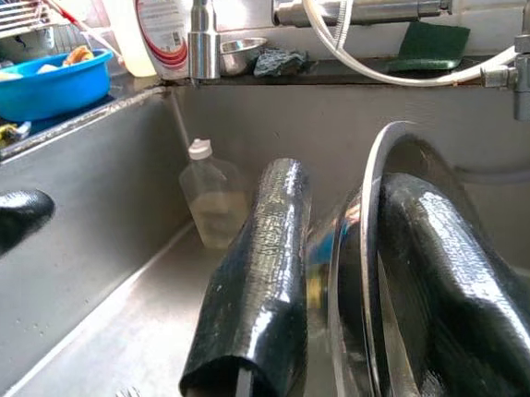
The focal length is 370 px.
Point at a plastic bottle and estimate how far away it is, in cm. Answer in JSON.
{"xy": [211, 185], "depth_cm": 48.3}
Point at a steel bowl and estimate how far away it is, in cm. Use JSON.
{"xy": [241, 54], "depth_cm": 45.1}
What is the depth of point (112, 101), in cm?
46.2
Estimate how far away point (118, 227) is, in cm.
47.1
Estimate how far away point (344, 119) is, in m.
0.423
